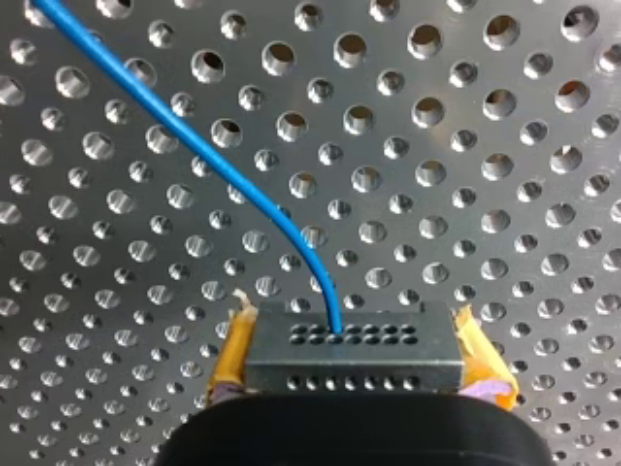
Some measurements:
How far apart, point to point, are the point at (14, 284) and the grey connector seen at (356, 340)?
Looks like 15.5 cm.

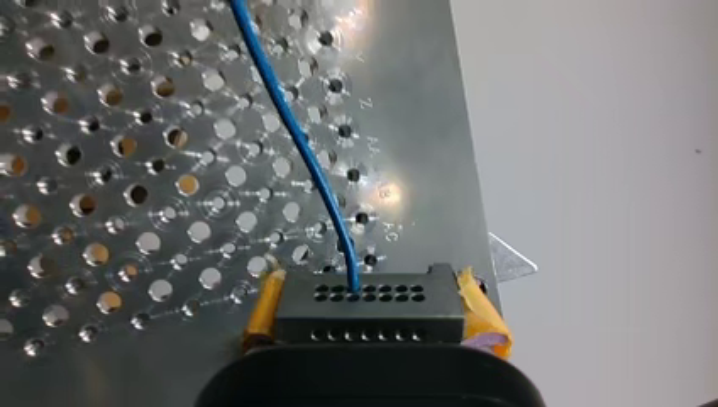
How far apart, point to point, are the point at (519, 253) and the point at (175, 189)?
Looks like 18.0 cm.

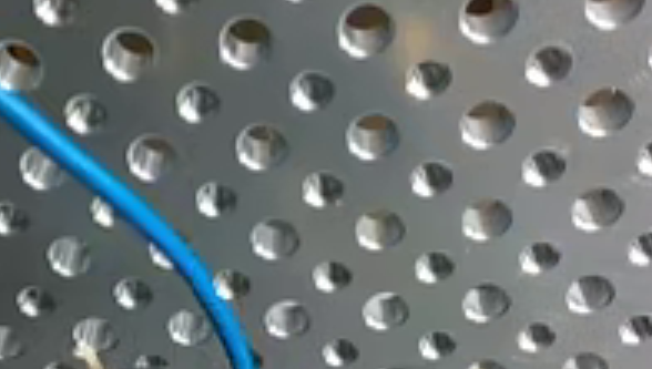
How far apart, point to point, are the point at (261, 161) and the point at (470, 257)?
Looks like 4.6 cm.

